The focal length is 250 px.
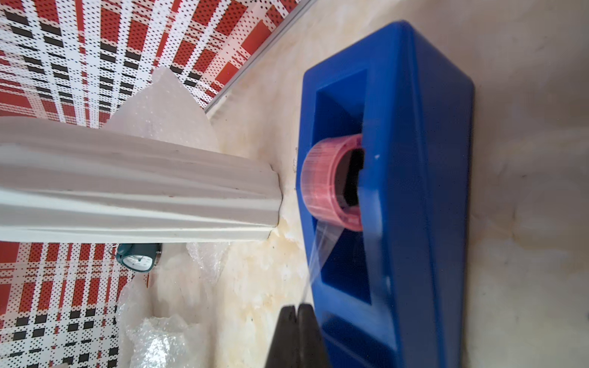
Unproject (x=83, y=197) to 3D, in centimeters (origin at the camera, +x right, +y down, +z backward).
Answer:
(-13.3, 0.8, -15.8)

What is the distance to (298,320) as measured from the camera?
0.293 ft

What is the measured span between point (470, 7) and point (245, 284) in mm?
294

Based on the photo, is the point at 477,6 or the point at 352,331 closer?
the point at 352,331

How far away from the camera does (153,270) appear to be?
2.383 feet

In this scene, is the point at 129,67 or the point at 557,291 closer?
the point at 557,291

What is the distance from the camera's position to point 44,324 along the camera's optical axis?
2.200 ft

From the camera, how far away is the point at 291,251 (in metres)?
0.232

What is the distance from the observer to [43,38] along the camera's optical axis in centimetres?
38.3

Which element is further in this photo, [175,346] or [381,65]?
[175,346]

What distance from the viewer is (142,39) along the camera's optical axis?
1.288 ft

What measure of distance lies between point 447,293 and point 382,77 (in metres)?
0.085

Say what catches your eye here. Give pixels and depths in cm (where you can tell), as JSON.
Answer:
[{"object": "blue tape dispenser", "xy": [411, 195], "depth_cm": 9.2}, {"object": "clear tape strip", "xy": [319, 250]}]

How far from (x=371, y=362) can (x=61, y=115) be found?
32.52 inches

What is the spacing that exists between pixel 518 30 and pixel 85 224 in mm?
263

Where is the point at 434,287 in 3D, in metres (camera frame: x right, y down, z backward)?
(0.056, 0.038, -0.100)

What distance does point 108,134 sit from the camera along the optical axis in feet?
0.596

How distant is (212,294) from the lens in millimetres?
366
